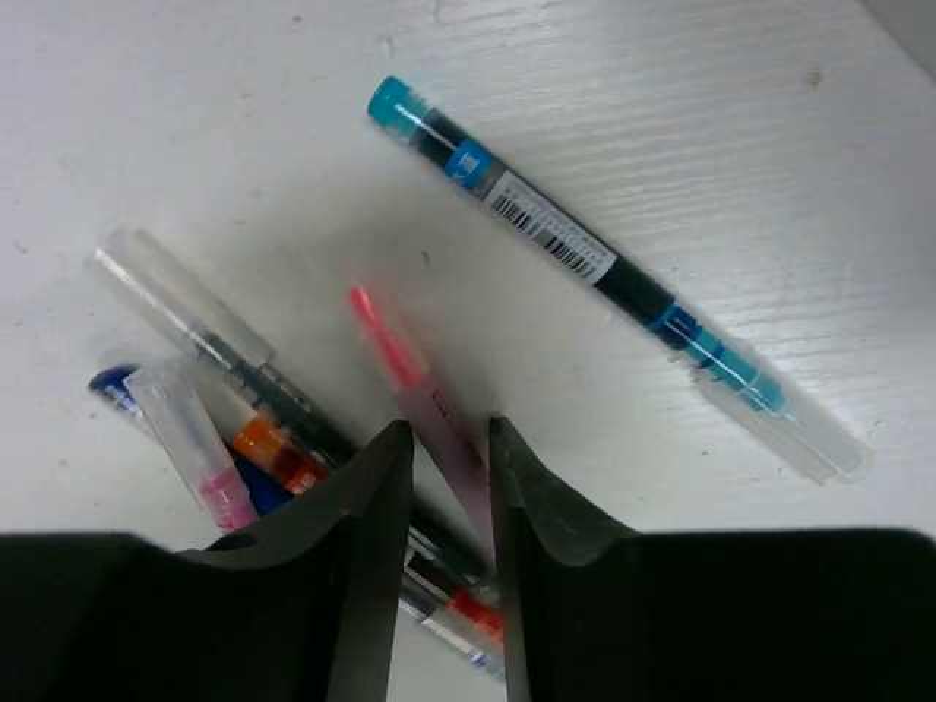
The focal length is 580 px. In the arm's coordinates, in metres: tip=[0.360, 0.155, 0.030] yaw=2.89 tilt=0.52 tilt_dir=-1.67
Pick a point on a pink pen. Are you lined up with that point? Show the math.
Pink pen: at (436, 423)
Where the gripper would land: (450, 430)
Error right in the image ≈ -0.004 m
Error up in the image ≈ 0.003 m
Image right, in the arm's axes = (cos(yaw), sin(yaw)) = (cos(2.89), sin(2.89)) = (-0.969, 0.249)
Image up, in the arm's axes = (-sin(yaw), cos(yaw)) = (-0.249, -0.969)
Move = error right × image right + error up × image up = -0.004 × (-0.969, 0.249) + 0.003 × (-0.249, -0.969) = (0.003, -0.004) m
Goal = tip + move = (0.360, 0.155) + (0.003, -0.004) = (0.363, 0.151) m
Distance to move = √(0.003² + (-0.004)²) = 0.005 m
Lined up (within 0.02 m)? 0.005 < 0.02, so yes
